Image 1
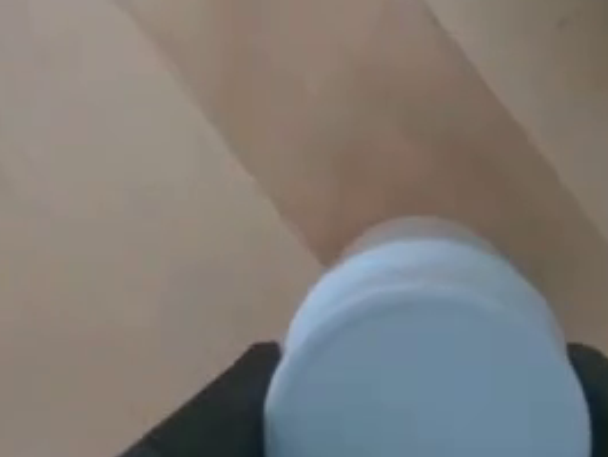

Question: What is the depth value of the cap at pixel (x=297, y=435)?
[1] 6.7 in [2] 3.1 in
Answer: [2]

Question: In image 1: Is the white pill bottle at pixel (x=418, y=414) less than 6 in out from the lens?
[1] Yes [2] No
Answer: [1]

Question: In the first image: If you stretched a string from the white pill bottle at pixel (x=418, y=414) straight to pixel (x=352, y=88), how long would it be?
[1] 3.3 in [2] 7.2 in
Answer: [1]

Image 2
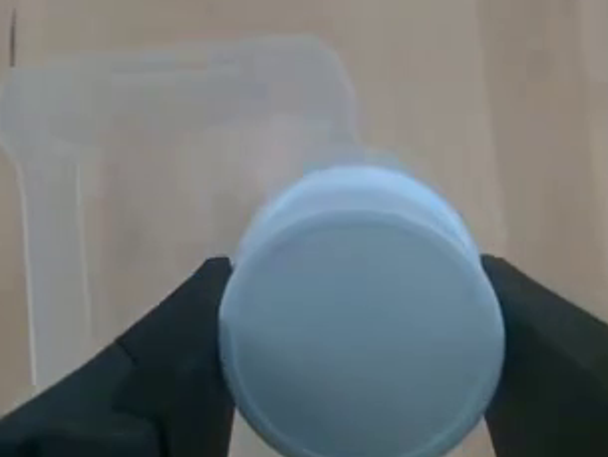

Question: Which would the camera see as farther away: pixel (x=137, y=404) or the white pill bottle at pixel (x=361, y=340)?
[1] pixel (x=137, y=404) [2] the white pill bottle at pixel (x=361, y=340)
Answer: [2]

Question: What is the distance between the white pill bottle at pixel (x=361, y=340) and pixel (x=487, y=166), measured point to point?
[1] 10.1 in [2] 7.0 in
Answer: [1]

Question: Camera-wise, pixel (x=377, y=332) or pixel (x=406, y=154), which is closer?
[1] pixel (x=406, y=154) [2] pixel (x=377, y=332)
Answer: [2]

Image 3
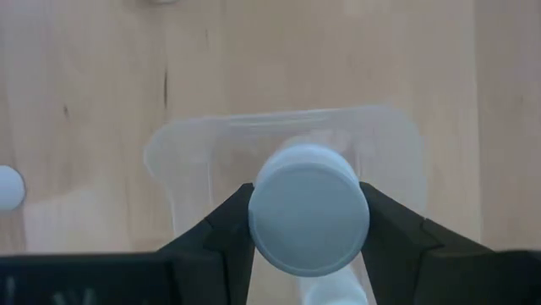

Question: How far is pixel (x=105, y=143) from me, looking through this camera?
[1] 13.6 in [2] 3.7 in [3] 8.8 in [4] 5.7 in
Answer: [3]

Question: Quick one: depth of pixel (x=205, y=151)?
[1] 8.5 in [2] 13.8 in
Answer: [1]

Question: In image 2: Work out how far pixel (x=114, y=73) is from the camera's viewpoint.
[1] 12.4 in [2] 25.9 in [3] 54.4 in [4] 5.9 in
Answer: [1]

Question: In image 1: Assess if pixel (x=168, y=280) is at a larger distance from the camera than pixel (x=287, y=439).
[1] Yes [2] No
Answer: [1]

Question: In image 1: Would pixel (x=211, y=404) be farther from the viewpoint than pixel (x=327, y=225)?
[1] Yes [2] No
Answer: [2]

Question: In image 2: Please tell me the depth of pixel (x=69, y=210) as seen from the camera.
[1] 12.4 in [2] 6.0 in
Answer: [1]

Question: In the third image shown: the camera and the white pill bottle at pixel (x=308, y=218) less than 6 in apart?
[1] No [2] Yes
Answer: [2]

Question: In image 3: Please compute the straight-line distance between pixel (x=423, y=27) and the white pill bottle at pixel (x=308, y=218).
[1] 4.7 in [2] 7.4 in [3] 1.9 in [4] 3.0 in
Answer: [2]

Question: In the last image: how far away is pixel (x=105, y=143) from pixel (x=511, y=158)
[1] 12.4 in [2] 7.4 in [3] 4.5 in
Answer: [1]

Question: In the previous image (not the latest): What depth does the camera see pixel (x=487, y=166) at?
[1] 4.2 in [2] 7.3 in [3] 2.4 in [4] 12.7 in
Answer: [4]

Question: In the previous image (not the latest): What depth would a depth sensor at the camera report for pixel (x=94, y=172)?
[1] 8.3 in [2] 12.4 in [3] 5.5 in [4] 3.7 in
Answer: [2]

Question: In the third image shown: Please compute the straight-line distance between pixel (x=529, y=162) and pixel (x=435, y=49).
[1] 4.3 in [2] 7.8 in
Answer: [1]

